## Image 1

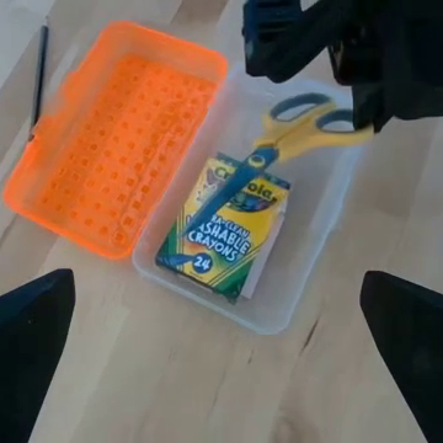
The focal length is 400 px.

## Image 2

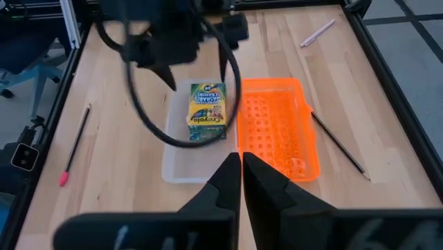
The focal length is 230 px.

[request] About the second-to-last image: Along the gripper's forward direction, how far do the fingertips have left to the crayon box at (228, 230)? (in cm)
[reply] 19.6 cm along the approach axis.
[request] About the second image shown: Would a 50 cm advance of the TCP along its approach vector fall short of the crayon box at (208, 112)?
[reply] no
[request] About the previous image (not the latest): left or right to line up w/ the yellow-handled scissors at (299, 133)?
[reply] Right, as far as I can tell.
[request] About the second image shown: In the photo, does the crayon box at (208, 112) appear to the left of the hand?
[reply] yes
